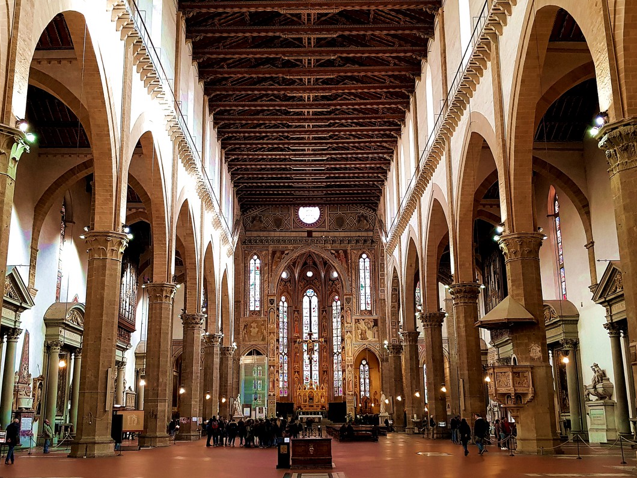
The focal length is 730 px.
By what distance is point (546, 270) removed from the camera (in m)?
32.6

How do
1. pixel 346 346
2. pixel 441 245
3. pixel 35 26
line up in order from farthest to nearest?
pixel 346 346 → pixel 441 245 → pixel 35 26

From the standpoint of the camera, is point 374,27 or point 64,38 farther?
point 374,27

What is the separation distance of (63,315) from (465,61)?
59.6ft

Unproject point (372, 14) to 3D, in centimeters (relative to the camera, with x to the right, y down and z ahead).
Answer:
(217, -907, 2918)

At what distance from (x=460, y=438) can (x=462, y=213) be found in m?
7.74

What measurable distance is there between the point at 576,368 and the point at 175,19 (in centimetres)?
2025

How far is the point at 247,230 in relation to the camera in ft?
167

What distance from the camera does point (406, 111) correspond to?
36250 millimetres

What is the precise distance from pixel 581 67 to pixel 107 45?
12297mm

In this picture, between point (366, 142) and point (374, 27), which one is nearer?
point (374, 27)

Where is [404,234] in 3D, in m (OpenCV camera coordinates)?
(4.58, -0.23, 38.62)

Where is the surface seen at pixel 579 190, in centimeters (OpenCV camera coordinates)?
(977, -182, 2727)

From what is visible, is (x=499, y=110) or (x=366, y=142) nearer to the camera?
(x=499, y=110)

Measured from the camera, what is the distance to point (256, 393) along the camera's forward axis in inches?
1948

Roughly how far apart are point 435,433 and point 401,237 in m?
12.9

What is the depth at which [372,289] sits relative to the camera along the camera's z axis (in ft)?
168

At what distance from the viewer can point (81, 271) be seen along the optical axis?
109 feet

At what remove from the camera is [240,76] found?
107 ft

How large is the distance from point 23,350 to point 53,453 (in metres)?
6.33

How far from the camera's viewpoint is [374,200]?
50.5m

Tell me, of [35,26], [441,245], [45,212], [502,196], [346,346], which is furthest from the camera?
[346,346]

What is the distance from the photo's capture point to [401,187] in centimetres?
3862
